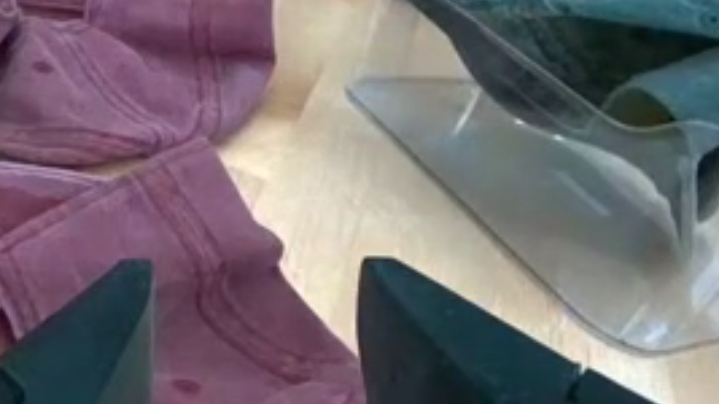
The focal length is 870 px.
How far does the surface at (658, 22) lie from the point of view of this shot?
Approx. 36.8 centimetres
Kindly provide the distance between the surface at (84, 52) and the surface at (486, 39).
Approx. 18.8 centimetres
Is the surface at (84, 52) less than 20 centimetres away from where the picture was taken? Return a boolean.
False
